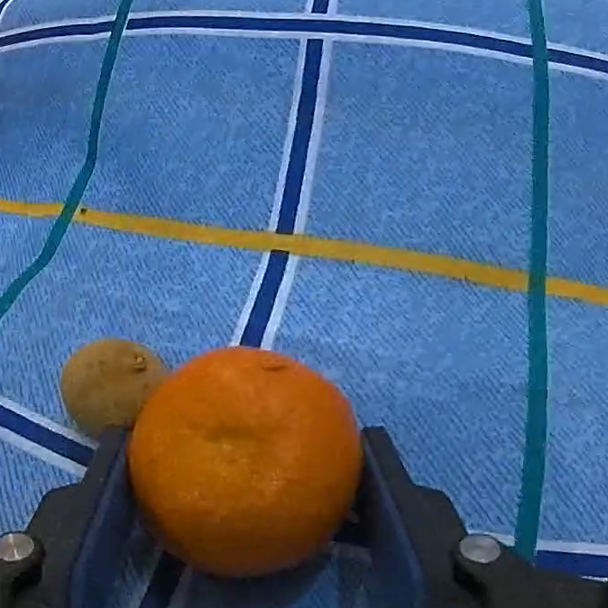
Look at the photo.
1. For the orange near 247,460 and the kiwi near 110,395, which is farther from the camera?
the kiwi
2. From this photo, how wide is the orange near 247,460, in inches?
around 1.7in
